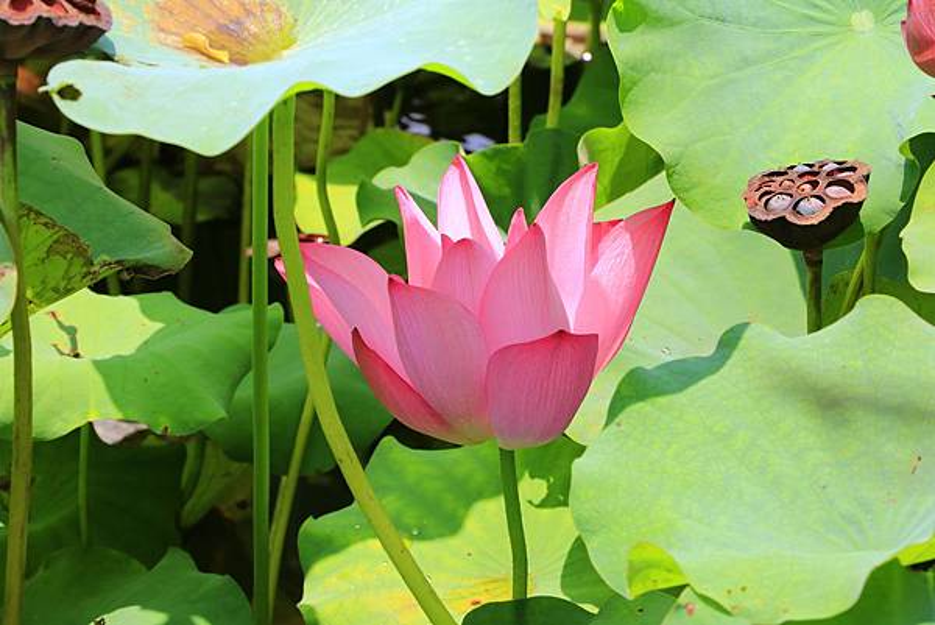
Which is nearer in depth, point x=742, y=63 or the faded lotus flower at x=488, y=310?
The faded lotus flower at x=488, y=310
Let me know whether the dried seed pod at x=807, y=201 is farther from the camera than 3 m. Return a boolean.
False
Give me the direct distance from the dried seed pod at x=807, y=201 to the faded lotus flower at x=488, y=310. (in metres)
0.23 m
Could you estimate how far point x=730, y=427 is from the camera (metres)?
1.37 m
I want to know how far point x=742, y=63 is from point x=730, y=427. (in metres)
0.41 m
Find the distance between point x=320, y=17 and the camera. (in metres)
1.47 m
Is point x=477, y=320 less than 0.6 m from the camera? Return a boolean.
False
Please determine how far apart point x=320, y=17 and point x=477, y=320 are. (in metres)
0.24 m
